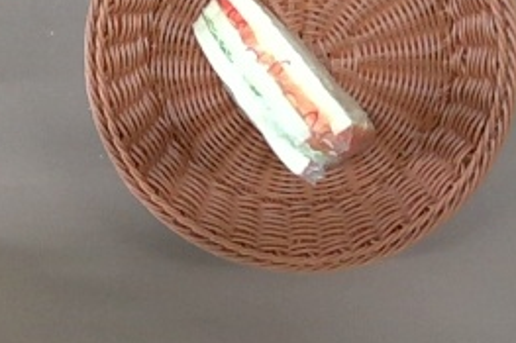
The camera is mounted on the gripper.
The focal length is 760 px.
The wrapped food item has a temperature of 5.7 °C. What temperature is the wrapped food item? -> 5.7 °C
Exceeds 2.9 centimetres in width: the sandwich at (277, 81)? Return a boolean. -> true
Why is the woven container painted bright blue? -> It isn't blue; the woven container is a reddish-brown colour.
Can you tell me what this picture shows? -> A clear-wrapped sandwich with layered fillings lies in a round brown wicker basket on a plain grey surface.
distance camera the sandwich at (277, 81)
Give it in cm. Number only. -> 46.7
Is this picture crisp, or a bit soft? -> It's a bit soft, with fine details slightly blurred.
